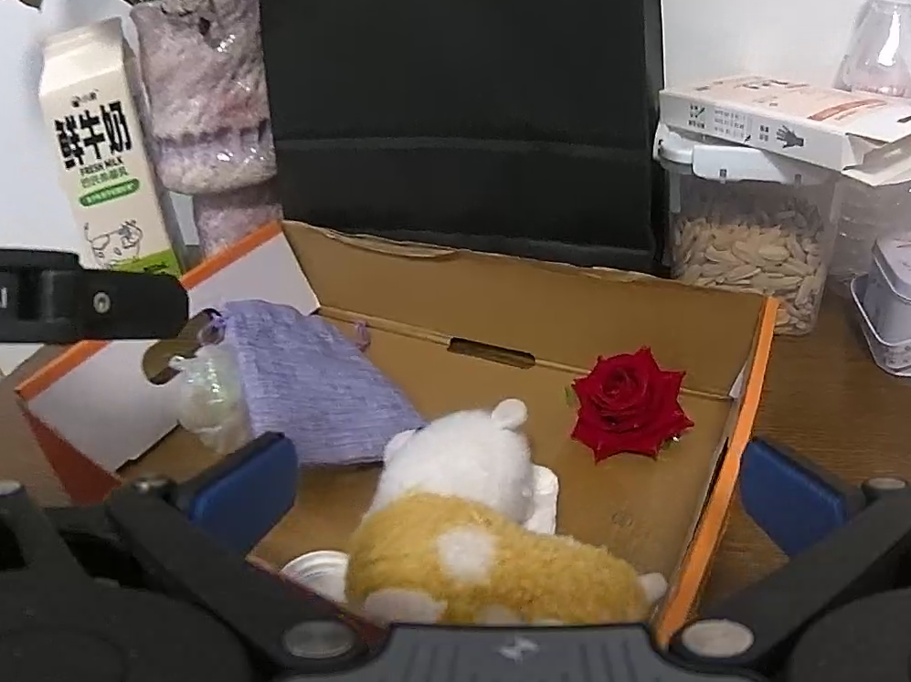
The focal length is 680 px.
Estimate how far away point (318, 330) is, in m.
0.40
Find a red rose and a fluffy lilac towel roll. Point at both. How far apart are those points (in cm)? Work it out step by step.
Red rose: pixel (628, 397), depth ≈ 31.9 cm
Fluffy lilac towel roll: pixel (308, 381), depth ≈ 33.9 cm
Gap across the image ≈ 16.2 cm
Depth gap = 33.9 - 31.9 = 2.0 cm
Total distance = sqrt(gap across the image^2 + depth gap^2) = sqrt(16.2^2 + 2.0^2) = 16.3 cm
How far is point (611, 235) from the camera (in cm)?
39.1
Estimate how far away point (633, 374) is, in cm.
32.7
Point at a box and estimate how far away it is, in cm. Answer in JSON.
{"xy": [465, 328], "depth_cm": 41.6}
